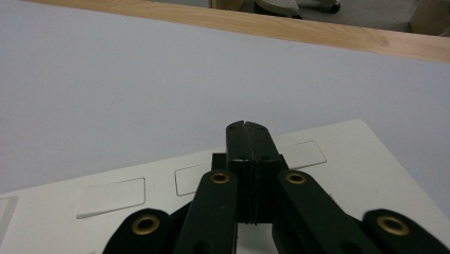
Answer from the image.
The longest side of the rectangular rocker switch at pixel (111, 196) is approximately 3.0 centimetres.
